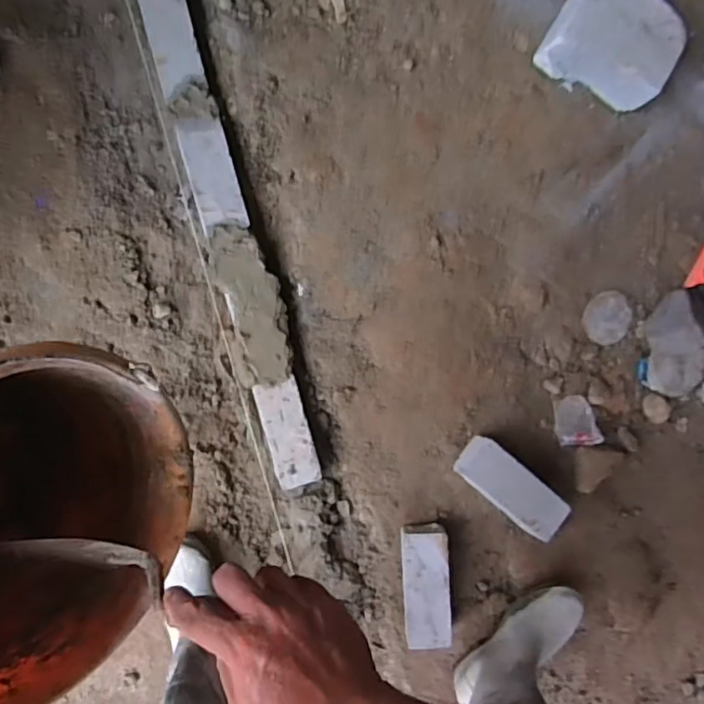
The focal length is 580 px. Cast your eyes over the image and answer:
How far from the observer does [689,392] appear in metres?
1.147

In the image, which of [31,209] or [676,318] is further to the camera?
[676,318]

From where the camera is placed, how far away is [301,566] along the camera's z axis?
1020mm

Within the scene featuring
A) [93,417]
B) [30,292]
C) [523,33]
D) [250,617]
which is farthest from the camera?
[523,33]

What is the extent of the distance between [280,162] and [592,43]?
21.52 inches

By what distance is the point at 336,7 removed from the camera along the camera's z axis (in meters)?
1.000

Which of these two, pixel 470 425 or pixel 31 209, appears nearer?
pixel 31 209

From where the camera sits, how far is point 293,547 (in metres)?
1.026

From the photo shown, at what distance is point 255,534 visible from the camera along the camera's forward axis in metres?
1.011

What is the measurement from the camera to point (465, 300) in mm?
1052

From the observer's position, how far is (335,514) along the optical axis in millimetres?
1053

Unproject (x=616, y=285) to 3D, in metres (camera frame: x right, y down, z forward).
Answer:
(0.479, -0.119, 1.123)

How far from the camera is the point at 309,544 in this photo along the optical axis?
101.7 cm

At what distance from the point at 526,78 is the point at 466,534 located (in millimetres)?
800

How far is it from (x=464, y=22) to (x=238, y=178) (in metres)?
0.467

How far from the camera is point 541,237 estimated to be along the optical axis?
107.5 cm

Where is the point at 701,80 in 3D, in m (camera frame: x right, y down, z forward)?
(0.636, -0.497, 1.159)

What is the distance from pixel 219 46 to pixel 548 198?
625 millimetres

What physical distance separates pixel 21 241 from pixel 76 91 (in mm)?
267

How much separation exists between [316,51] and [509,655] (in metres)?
1.049

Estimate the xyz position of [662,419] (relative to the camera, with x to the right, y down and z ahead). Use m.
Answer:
(0.574, 0.130, 1.143)

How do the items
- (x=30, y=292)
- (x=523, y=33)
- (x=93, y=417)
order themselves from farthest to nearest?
(x=523, y=33), (x=30, y=292), (x=93, y=417)

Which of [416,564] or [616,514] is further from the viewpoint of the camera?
[616,514]
